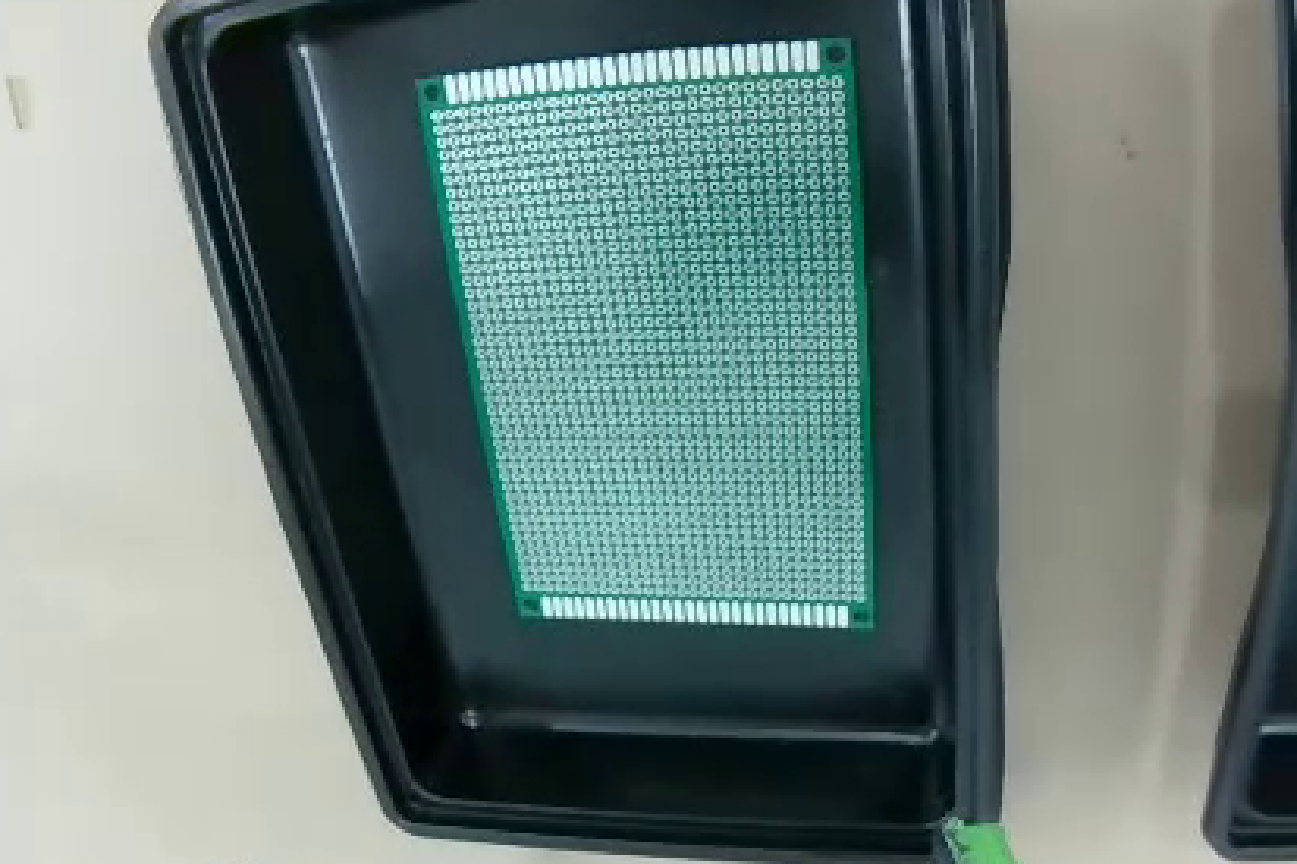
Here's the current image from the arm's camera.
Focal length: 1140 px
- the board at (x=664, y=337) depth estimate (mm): 212
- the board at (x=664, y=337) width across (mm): 78
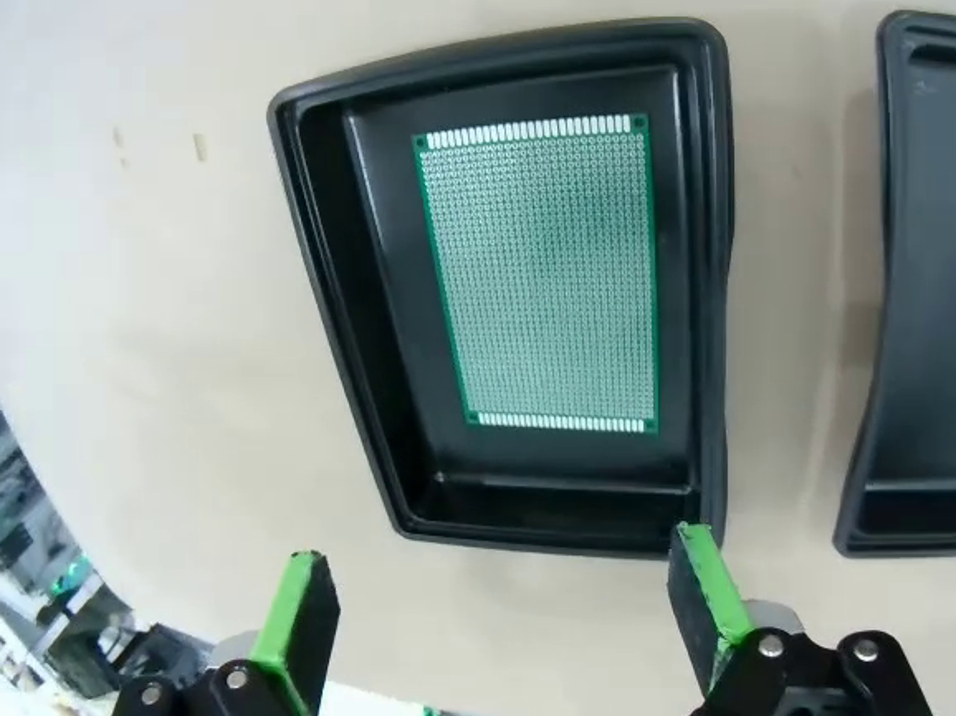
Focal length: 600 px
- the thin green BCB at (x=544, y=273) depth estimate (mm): 206
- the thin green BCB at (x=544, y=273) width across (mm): 79
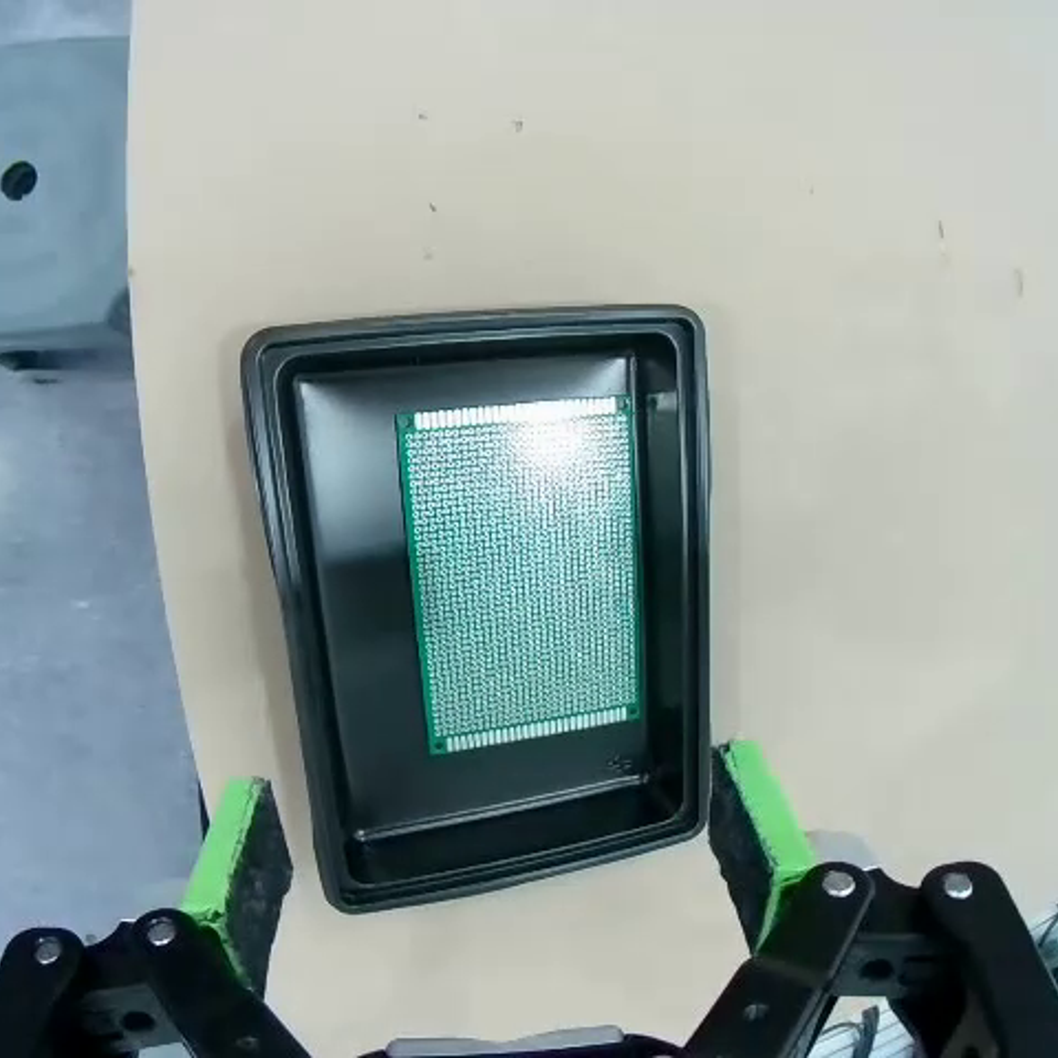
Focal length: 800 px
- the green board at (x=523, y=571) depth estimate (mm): 270
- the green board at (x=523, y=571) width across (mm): 79
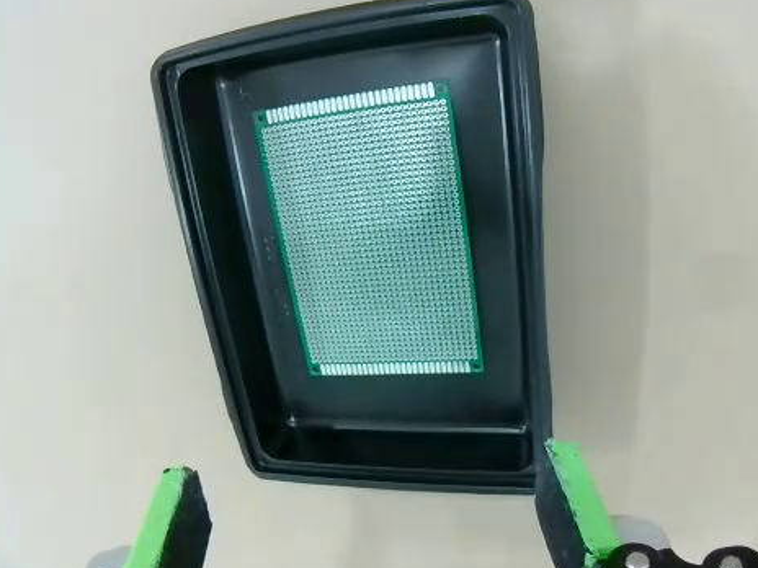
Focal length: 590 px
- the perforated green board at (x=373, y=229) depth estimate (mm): 232
